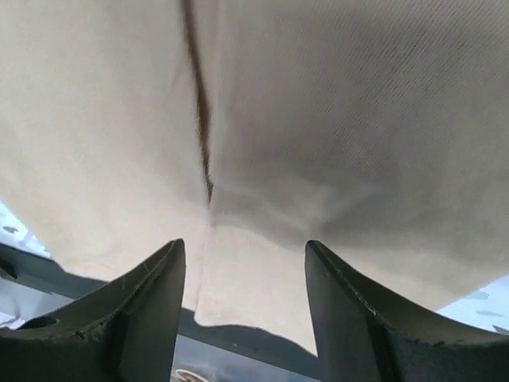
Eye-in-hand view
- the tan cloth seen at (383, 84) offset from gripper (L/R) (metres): right by 0.032
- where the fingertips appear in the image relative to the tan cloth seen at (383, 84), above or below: below
